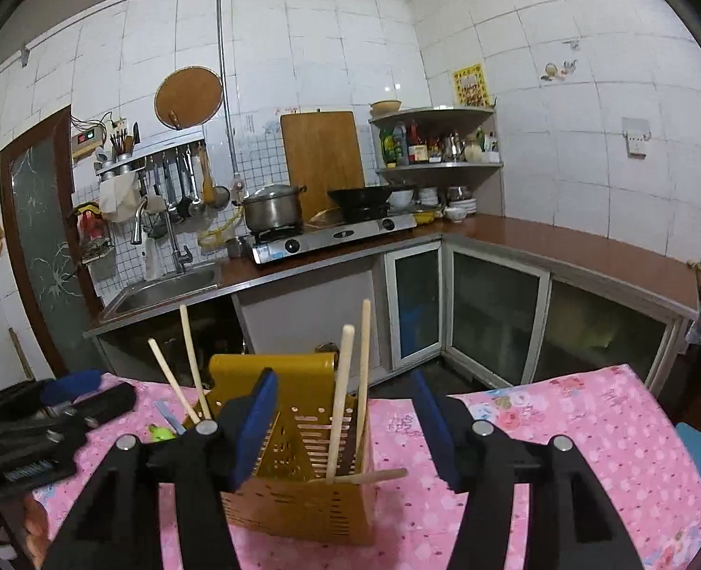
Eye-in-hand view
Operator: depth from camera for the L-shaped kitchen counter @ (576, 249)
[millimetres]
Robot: 821 millimetres from the camera.
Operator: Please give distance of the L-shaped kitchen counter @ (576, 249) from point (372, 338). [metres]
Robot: Close to 0.969 metres.
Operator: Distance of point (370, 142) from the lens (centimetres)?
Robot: Looks like 159.1 centimetres.
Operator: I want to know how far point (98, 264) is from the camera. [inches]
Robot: Somewhere near 43.3 inches.
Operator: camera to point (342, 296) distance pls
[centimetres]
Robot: Its depth is about 118.8 centimetres.
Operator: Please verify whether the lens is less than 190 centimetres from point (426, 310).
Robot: yep
